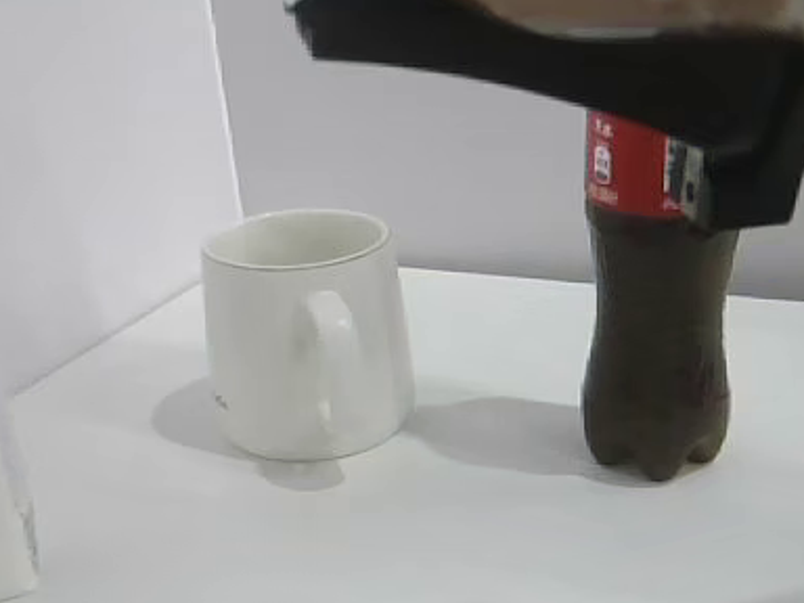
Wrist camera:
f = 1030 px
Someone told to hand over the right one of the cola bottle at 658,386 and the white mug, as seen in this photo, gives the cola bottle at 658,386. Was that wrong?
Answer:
No
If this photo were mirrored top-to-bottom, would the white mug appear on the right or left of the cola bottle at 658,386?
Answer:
Left
